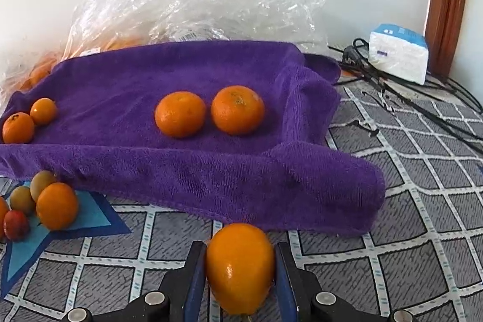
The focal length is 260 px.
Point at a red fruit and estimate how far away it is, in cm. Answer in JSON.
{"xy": [20, 224], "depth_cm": 13.7}
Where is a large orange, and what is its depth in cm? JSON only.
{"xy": [238, 110], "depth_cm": 18.0}
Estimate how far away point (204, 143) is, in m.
0.192
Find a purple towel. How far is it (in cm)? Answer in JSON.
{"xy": [278, 176], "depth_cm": 13.0}
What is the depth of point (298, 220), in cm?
13.9
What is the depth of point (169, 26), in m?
0.316
